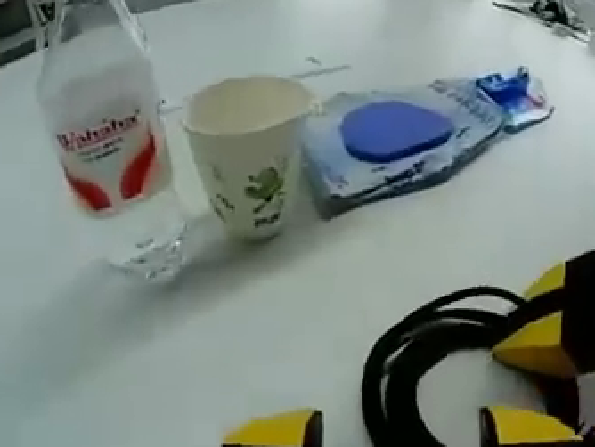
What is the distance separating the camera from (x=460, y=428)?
0.141m

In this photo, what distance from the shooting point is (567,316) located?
123 millimetres

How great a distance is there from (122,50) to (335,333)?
0.536 feet

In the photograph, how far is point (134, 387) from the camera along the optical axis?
16.4 centimetres

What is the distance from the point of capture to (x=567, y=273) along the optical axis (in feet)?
0.473

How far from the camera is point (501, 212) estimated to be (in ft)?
0.805

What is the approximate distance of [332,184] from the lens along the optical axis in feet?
0.811

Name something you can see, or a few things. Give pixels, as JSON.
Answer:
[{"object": "table", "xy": [34, 374]}]

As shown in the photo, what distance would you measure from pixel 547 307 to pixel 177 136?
1.020 ft

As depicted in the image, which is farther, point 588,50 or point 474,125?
point 588,50

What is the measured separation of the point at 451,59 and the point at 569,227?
0.360m

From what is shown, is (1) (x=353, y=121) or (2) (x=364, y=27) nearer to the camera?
(1) (x=353, y=121)

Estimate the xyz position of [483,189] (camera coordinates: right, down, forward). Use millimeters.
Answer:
(142, -28, 264)

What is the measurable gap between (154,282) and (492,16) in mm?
1078

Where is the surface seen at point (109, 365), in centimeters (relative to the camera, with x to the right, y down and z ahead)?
(-10.5, 7.0, 17.2)

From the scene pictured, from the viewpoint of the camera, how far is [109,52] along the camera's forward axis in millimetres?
124

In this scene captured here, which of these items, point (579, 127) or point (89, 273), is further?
point (579, 127)

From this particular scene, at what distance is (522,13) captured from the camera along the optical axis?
1027 millimetres
